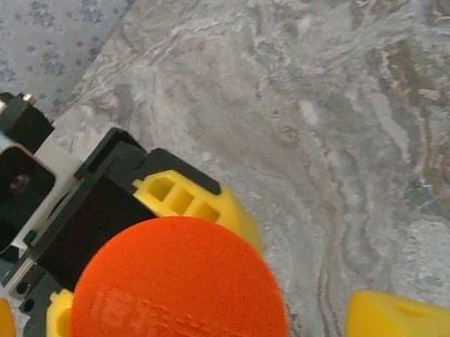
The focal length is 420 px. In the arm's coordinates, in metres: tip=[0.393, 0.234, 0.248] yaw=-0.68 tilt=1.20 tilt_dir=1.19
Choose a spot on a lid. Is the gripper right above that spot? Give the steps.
Lid: pixel (178, 311)
Going straight down, the gripper lands at: (179, 314)
Offset right in the image ≈ -0.001 m
Offset up in the image ≈ 0.002 m
Image right, in the arm's axes = (cos(yaw), sin(yaw)) = (cos(-0.68), sin(-0.68)) = (0.778, -0.629)
Image up, in the arm's axes = (-sin(yaw), cos(yaw)) = (0.629, 0.778)
Move = offset right × image right + offset up × image up = -0.001 × (0.778, -0.629) + 0.002 × (0.629, 0.778) = (0.000, 0.002) m
Target = tip + move = (0.393, 0.234) + (0.000, 0.002) = (0.393, 0.236) m
Length of the move = √(0.000² + 0.002²) = 0.002 m
Lined up (within 0.02 m)? 0.002 < 0.02, so yes
